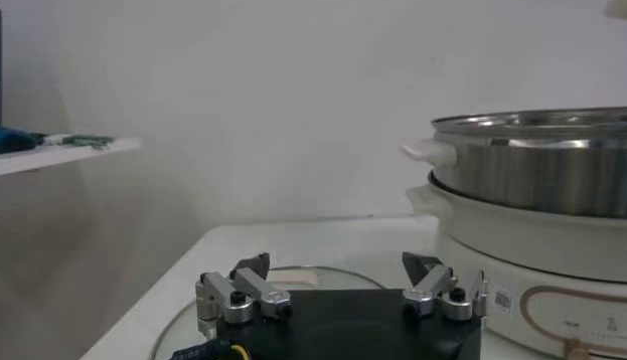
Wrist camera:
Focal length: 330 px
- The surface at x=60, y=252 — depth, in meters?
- Maybe 0.803 m.
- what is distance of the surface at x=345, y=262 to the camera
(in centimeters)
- Approximately 52.9 cm.
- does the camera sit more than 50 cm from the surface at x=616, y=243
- No
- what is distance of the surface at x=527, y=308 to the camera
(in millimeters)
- 293 mm.
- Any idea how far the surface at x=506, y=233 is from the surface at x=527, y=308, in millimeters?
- About 69 mm, straight-line.
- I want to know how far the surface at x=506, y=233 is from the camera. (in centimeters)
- Maybe 29.8 cm.
